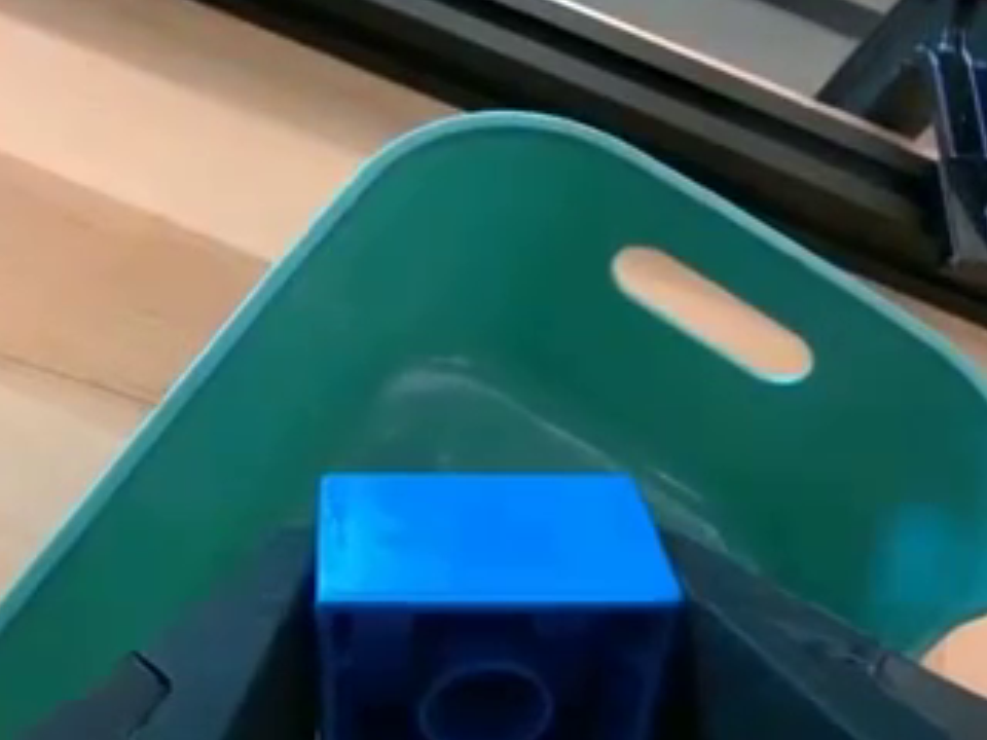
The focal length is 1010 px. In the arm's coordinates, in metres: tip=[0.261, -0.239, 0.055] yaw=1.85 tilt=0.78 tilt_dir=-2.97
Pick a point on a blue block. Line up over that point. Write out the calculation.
Blue block: pixel (501, 590)
Going straight down, the gripper lands at: (500, 580)
Error right in the picture ≈ -0.005 m
Error up in the picture ≈ -0.007 m
Picture right, in the arm's axes = (cos(yaw), sin(yaw)) = (cos(1.85), sin(1.85)) = (-0.276, 0.961)
Picture up, in the arm's axes = (-sin(yaw), cos(yaw)) = (-0.961, -0.276)
Move = error right × picture right + error up × picture up = -0.005 × (-0.276, 0.961) + (-0.007) × (-0.961, -0.276) = (0.008, -0.003) m
Goal = tip + move = (0.261, -0.239) + (0.008, -0.003) = (0.269, -0.242) m
Distance to move = √(0.008² + (-0.003)²) = 0.009 m
Lined up before the move (within 0.02 m)? 0.009 < 0.02, so yes
